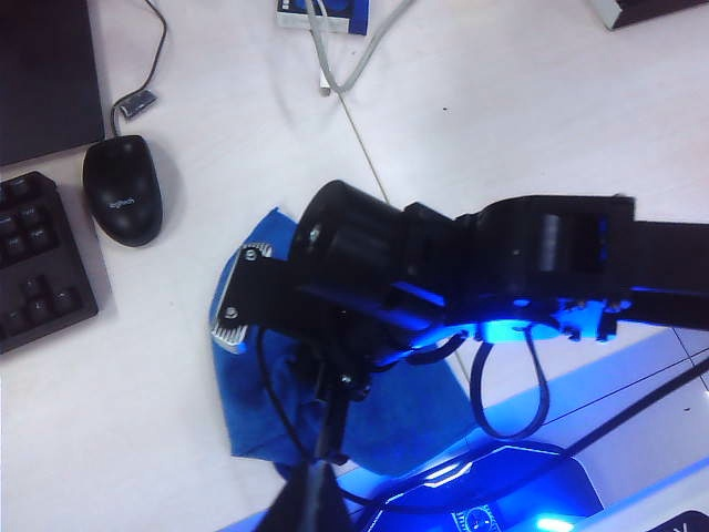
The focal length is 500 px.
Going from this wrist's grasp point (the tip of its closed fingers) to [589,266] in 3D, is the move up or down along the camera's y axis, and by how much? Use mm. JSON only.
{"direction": "up", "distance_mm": 38}

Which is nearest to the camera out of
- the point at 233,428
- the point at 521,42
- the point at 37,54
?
the point at 233,428

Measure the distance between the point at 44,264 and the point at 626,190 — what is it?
1.813 ft

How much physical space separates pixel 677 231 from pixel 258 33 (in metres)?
0.47

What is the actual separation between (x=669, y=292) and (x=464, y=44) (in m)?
0.43

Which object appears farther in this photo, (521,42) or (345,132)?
(521,42)

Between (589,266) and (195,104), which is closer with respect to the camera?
(589,266)

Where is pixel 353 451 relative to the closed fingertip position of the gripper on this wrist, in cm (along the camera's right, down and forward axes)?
(0.1, 11.3, 31.9)

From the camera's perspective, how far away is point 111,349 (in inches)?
17.21

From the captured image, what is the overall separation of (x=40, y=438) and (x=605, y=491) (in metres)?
1.18

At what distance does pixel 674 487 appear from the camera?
440 mm

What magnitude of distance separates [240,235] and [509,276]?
0.31 metres

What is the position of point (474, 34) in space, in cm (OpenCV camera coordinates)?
(12.4, -26.0, 56.5)

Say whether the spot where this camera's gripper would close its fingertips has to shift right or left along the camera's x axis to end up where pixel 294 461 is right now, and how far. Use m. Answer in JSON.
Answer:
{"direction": "left", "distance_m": 0.047}

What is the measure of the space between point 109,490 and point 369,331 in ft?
0.87

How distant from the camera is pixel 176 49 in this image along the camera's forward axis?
53.2 cm

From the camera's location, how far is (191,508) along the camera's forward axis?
406 millimetres

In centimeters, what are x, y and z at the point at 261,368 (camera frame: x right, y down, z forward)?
(-8.2, 8.2, 40.6)

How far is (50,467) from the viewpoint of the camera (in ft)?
1.33

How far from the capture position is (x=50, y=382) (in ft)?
1.40

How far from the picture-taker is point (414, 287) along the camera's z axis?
239 millimetres

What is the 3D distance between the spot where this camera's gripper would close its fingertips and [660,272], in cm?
18.3

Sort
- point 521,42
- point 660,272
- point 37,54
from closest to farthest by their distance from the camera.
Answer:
1. point 660,272
2. point 37,54
3. point 521,42

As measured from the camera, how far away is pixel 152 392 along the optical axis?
429 millimetres

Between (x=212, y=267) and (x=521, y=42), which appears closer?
(x=212, y=267)

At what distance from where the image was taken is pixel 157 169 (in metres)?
0.49

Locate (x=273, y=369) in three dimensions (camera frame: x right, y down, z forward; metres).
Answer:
(-0.075, 0.084, 0.414)
